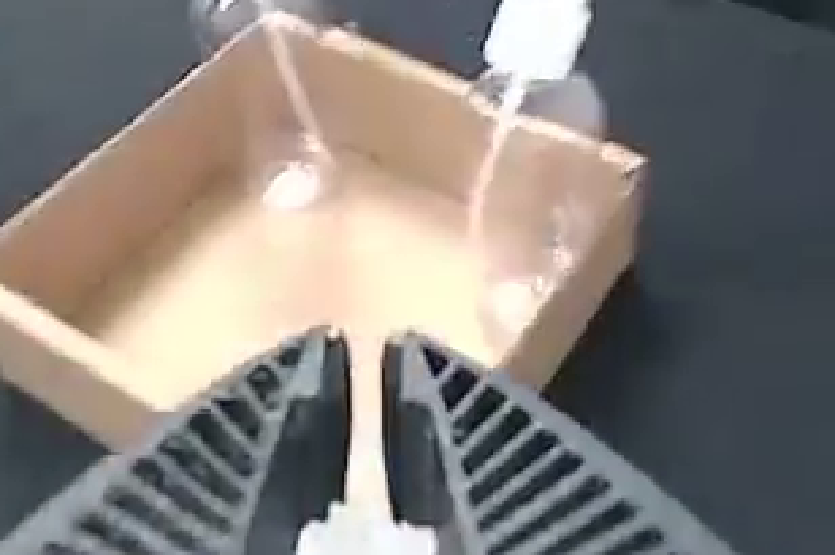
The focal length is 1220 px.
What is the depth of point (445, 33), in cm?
50.9
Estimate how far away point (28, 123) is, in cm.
46.9
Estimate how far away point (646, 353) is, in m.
0.374
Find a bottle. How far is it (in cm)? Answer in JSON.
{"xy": [302, 158], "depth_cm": 43.8}
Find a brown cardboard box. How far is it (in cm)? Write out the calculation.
Pixel: (145, 274)
Edge pixels: (71, 171), (550, 375)
Size in pixels = sqrt((550 - 71)**2 + (375 - 171)**2) = 521 px
Physical size ~ 16.1 cm
Distance from the camera = focal length * physical size / size in pixels = 1220 * 16.1 / 521 = 37.7 cm
